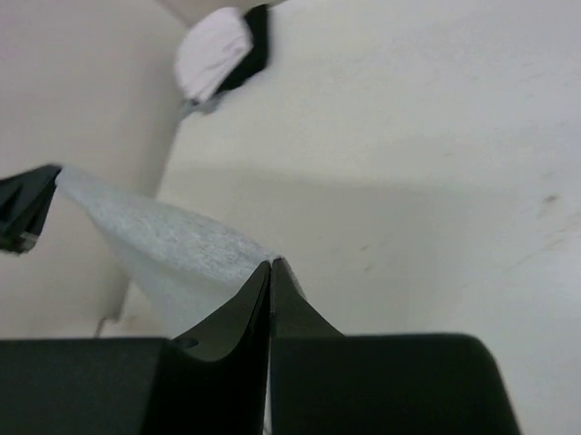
**Question:** At which pixel can you see any cloth, and how far away, in mm?
**Answer:** (156, 235), 211mm

